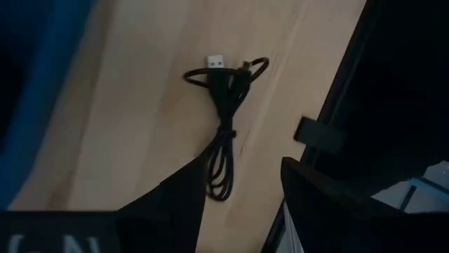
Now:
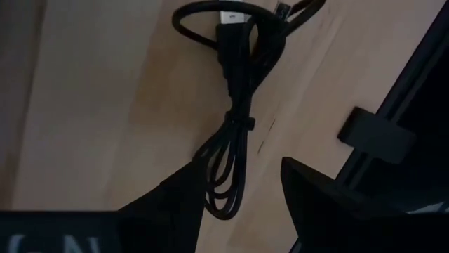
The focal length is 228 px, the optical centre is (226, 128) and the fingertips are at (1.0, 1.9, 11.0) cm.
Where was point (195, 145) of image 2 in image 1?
[197, 148]
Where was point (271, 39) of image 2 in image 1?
[242, 85]
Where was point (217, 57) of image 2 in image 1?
[209, 93]
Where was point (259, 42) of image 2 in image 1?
[234, 83]
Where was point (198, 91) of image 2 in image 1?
[197, 113]
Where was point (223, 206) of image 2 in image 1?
[219, 193]
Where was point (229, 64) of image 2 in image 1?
[217, 96]
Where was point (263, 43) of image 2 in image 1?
[237, 86]
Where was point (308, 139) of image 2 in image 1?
[274, 141]
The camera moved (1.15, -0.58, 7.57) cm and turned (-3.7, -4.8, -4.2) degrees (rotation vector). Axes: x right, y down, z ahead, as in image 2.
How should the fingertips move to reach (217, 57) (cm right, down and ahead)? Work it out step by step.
In image 1: (209, 93)
Lens distortion: small
Without the rotation = (209, 93) rotated by (3.7, 4.8, 4.2) degrees = (231, 77)
Parallax in y = 77 - 57 = 20 px
Pixels from centre = 77 - 128 = -51 px
Depth = (focal length × move down - pixels from centre × move ahead) / parallax = (228 × (-0.58) - (-51) × 7.57) / 20 = (-132.24 - (-386.07)) / 20 = 253.83 / 20 = 12.7 cm
Right of the camera = (x - centre x) × depth / focal length = (217 - 226) × 12.7 / 228 = -0.5 cm
Down from the camera = (y - centre y) × depth / focal length = (57 - 128) × 12.7 / 228 = -4.0 cm
From the fingertips = (right, down, depth) - fingertips = (-0.5, -4.0, 12.7) - (1.0, 1.9, 11.0) = (-1.5, -5.9, 1.7) cm
Between the fingers? no
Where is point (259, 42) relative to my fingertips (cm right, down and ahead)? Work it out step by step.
In image 1: (234, 83)
Lens distortion: small
Without the rotation = (234, 83) rotated by (3.7, 4.8, 4.2) degrees = (257, 69)
Parallax in y = 69 - 42 = 27 px
Pixels from centre = 69 - 128 = -59 px
Depth = (focal length × move down - pixels from centre × move ahead) / parallax = (228 × (-0.58) - (-59) × 7.57) / 27 = (-132.24 - (-446.63)) / 27 = 314.39 / 27 = 11.6 cm
Right of the camera = (x - centre x) × depth / focal length = (259 - 226) × 11.6 / 228 = 1.7 cm
Down from the camera = (y - centre y) × depth / focal length = (42 - 128) × 11.6 / 228 = -4.4 cm
From the fingertips = (right, down, depth) - fingertips = (1.7, -4.4, 11.6) - (1.0, 1.9, 11.0) = (0.7, -6.3, 0.6) cm
Between the fingers? no
